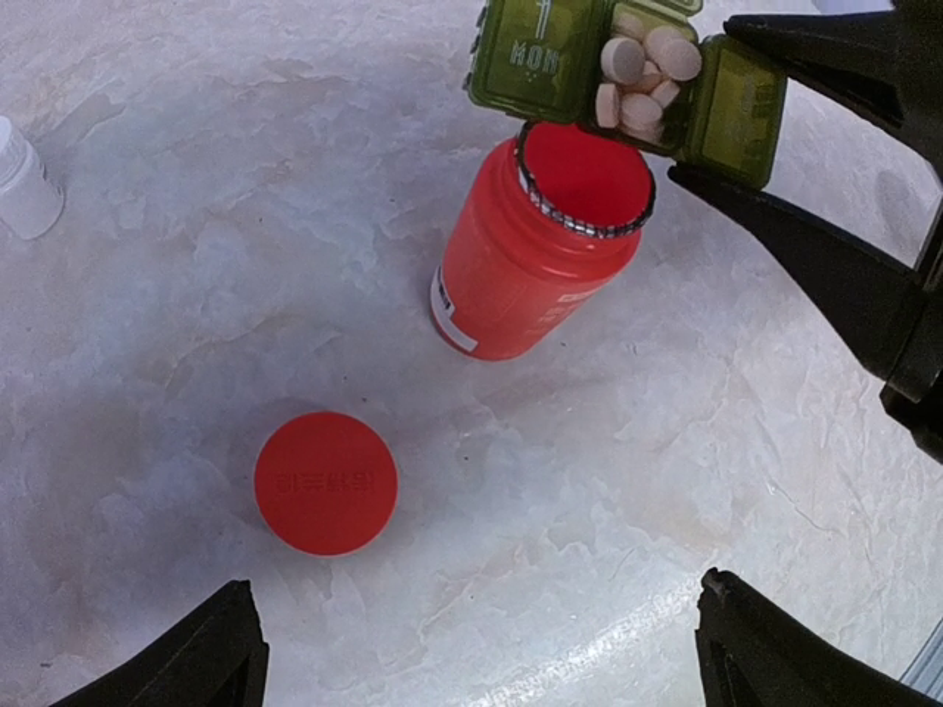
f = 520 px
**Scanning the photo from the right edge inward, does the red plastic bottle at <562, 199> show up later than the small white bottle at <31, 199>?**
no

**For someone standing across from the camera and looking straight back at it, is the small white bottle at <31, 199> to the right or left of the red plastic bottle at <562, 199>?**
right

